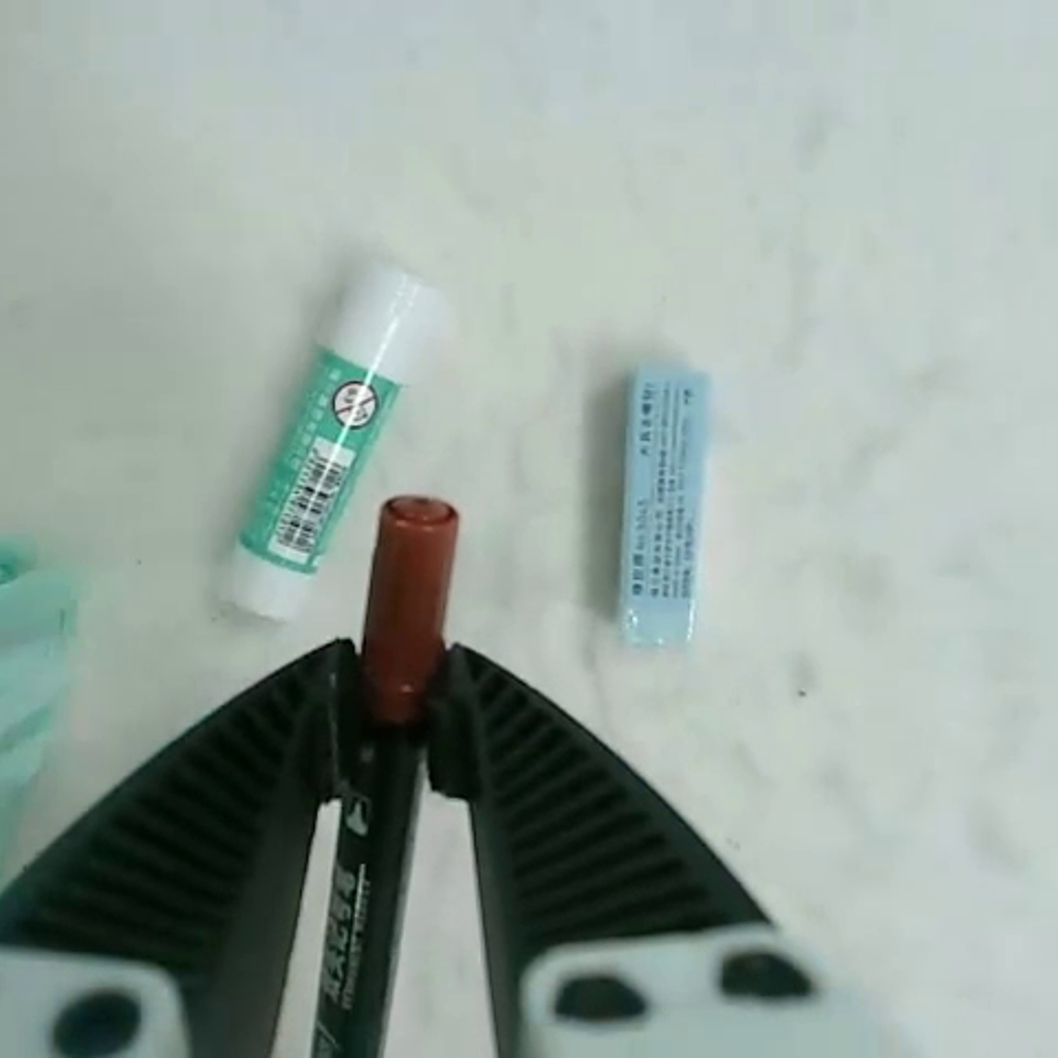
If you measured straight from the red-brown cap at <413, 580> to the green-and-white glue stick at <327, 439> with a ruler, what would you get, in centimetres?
8.6 cm
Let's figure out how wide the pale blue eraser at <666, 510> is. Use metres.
0.016 m
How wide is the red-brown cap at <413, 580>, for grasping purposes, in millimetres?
11 mm
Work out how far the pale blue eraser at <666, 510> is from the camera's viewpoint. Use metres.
0.209 m
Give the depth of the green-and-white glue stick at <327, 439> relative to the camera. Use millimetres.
209 mm
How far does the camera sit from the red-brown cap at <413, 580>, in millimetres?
129 mm
